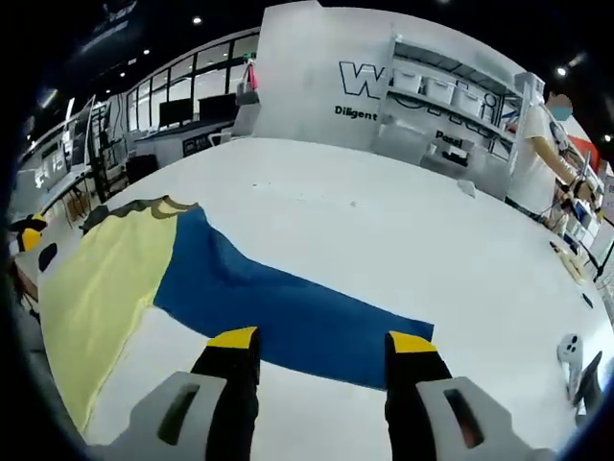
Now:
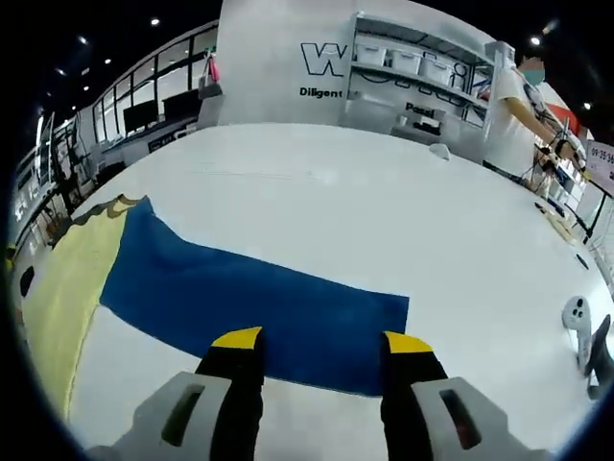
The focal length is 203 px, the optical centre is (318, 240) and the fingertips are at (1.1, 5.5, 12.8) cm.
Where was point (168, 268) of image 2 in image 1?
[226, 280]
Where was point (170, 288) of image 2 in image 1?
[231, 300]
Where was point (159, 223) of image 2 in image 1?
[217, 236]
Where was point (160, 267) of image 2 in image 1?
[218, 278]
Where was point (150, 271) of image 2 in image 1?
[207, 280]
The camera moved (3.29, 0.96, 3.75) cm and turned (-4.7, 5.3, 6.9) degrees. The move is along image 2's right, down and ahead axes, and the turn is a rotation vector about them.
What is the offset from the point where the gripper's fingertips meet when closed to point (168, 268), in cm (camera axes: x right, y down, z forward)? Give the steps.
Match in image 1: (226, 280)
Lens distortion: too large to triangulate
Estimated depth ≈ 16.4 cm
Right of the camera ≈ -15.3 cm
Down from the camera ≈ 2.9 cm
From the fingertips = (right, down, depth) − fingertips = (-15.3, 2.9, 16.4) − (1.1, 5.5, 12.8) = (-16.4, -2.6, 3.6) cm
Between the fingers? no
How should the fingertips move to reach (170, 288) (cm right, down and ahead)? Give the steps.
Match in image 1: (231, 300)
Lens distortion: too large to triangulate
Estimated depth ≈ 14.8 cm
Right of the camera ≈ -13.8 cm
Down from the camera ≈ 4.5 cm
From the fingertips = (right, down, depth) − fingertips = (-13.8, 4.5, 14.8) − (1.1, 5.5, 12.8) = (-14.9, -1.0, 2.0) cm
Between the fingers? no
